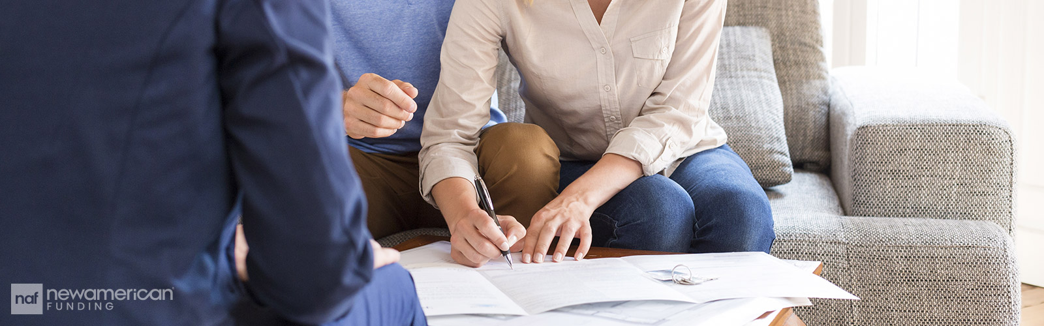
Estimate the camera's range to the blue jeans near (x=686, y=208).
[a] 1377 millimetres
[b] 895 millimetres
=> a
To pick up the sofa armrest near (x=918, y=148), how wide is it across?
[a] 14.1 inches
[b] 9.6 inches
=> b
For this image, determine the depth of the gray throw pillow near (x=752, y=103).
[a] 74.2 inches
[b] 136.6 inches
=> a
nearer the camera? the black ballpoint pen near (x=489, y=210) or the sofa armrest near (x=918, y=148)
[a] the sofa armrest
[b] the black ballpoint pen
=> b
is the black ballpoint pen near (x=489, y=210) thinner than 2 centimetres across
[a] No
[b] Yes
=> b
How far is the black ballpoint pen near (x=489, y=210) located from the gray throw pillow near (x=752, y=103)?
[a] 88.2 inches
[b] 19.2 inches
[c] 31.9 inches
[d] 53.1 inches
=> c
